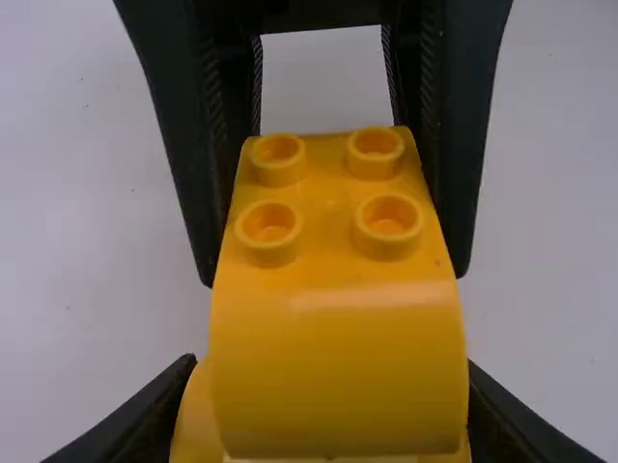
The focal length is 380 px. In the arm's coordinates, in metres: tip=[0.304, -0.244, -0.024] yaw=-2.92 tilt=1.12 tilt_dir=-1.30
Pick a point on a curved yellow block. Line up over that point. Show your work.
Curved yellow block: at (338, 371)
Where the gripper would land: (319, 371)
Offset right in the picture ≈ 0.007 m
Offset up in the picture ≈ -0.016 m
Picture right, in the arm's axes = (cos(yaw), sin(yaw)) = (cos(-2.92), sin(-2.92)) = (-0.976, -0.220)
Picture up, in the arm's axes = (-sin(yaw), cos(yaw)) = (0.220, -0.976)
Move = offset right × picture right + offset up × picture up = 0.007 × (-0.976, -0.220) + (-0.016) × (0.220, -0.976) = (-0.010, 0.014) m
Goal = tip + move = (0.304, -0.244) + (-0.010, 0.014) = (0.294, -0.230) m
Distance to move = √((-0.010)² + 0.014²) = 0.017 m
Already lined up (within 0.02 m)? 0.017 < 0.02, so yes
